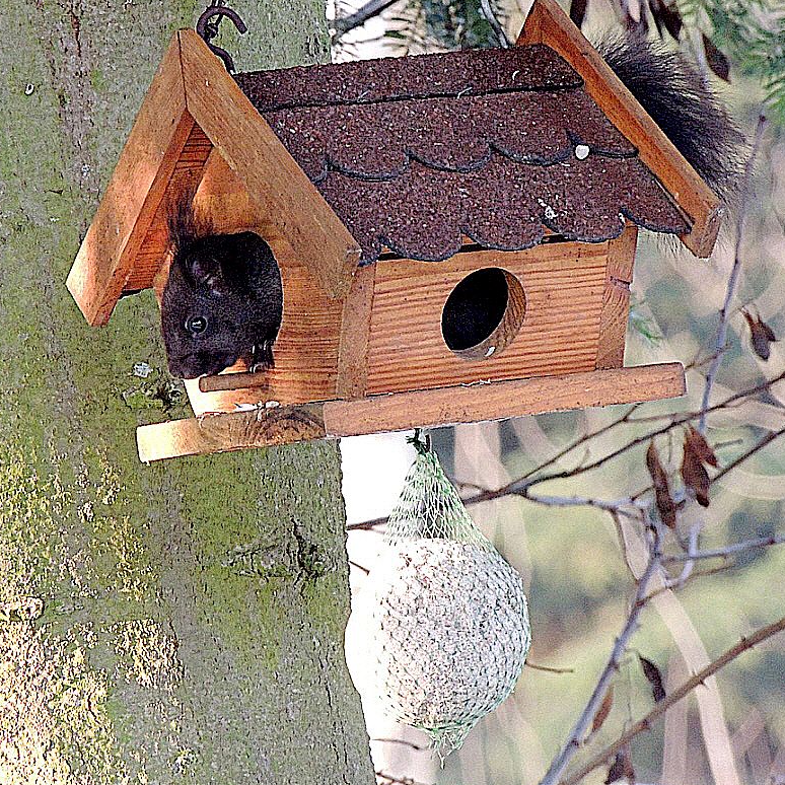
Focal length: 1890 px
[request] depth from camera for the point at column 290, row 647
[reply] 34.1 inches
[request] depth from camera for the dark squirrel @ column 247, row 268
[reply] 31.5 inches
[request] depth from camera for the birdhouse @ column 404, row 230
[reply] 29.0 inches
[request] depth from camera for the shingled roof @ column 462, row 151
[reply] 30.3 inches
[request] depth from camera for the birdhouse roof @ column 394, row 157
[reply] 29.9 inches
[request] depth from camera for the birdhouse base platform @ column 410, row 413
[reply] 29.6 inches
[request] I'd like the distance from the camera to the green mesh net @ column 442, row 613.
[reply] 33.7 inches
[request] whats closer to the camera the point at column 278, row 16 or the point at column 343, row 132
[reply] The point at column 343, row 132
